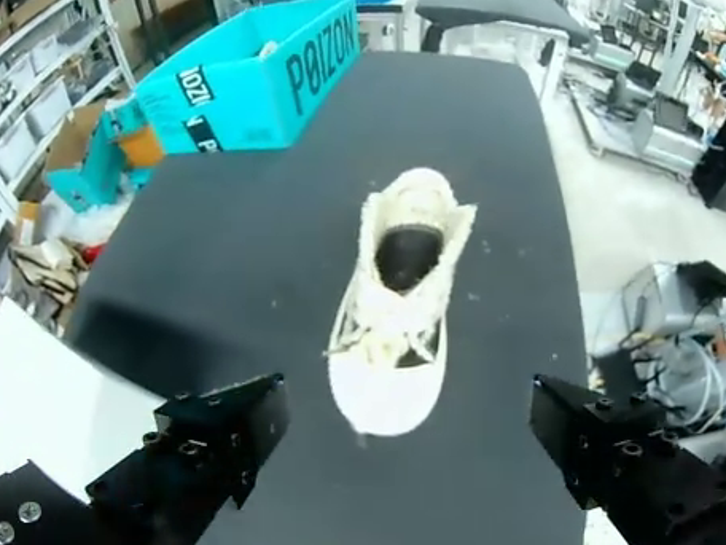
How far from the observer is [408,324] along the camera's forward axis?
9.19 inches

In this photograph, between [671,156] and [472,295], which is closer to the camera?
[472,295]

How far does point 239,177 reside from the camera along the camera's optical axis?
18.37 inches

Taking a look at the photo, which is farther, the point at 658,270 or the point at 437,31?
the point at 437,31

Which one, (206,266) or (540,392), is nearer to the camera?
(540,392)

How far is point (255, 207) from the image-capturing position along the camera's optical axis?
1.396ft

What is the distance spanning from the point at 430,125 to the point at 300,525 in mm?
540

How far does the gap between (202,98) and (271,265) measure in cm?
29.3

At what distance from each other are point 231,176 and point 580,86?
2478 mm

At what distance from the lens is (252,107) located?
0.426 m

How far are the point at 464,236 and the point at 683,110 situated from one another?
2091 mm

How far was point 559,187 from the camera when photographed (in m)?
0.390

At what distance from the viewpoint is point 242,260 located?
1.251 ft

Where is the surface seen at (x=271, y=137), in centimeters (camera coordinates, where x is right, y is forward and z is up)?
(-14.4, 46.9, 20.1)

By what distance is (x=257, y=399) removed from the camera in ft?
0.299

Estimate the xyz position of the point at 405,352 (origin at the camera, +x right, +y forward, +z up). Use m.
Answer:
(0.030, 0.238, -0.058)

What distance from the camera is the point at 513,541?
191mm

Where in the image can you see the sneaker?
[398, 287]
